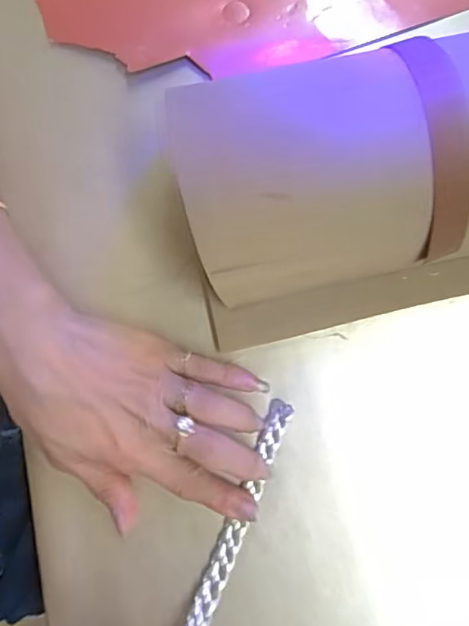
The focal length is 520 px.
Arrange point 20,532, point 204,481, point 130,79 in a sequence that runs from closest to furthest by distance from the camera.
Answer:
point 204,481 → point 130,79 → point 20,532

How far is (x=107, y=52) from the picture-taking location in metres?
0.338

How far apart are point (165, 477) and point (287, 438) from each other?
0.071 meters

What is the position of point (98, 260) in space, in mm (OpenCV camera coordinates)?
(-85, -35, 336)

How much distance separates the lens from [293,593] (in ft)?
1.024

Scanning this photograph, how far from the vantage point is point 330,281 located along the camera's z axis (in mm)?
305

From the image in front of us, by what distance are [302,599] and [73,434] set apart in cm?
15.5

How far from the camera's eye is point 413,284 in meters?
0.308

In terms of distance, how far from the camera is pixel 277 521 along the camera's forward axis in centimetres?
31.5

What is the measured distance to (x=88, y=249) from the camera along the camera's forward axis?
337mm

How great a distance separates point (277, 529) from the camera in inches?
12.39

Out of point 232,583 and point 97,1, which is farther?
point 97,1

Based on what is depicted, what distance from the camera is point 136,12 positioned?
0.340 metres

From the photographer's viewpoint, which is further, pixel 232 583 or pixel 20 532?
pixel 20 532

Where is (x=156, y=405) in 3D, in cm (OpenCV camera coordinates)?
(-4.0, 4.7, 29.2)

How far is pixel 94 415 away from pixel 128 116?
0.626ft

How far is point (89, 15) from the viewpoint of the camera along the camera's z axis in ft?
1.125

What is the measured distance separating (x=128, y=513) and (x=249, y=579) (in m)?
0.076

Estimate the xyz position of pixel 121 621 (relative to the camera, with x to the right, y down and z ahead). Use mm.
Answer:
(-59, 164, 321)

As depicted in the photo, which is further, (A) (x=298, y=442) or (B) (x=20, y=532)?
(B) (x=20, y=532)

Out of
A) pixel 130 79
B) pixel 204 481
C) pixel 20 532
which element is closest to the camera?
pixel 204 481

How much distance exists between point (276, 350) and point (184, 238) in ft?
0.297

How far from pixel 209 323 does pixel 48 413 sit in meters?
0.096
